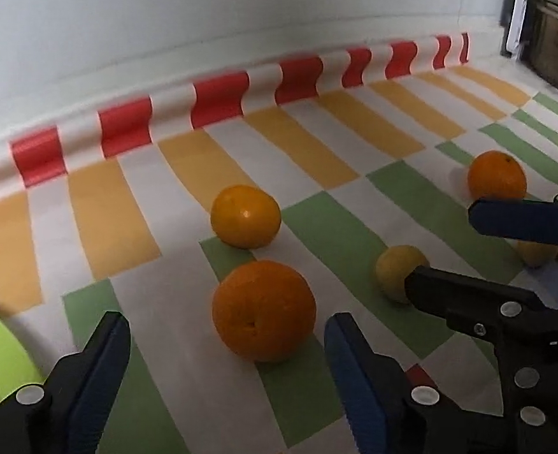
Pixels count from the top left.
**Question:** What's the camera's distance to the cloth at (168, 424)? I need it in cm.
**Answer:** 13.3cm

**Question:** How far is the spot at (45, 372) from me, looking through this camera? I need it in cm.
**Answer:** 14.1cm

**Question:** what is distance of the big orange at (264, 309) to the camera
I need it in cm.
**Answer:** 13.8cm

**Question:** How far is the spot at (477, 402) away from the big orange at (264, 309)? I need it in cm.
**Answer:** 10.4cm

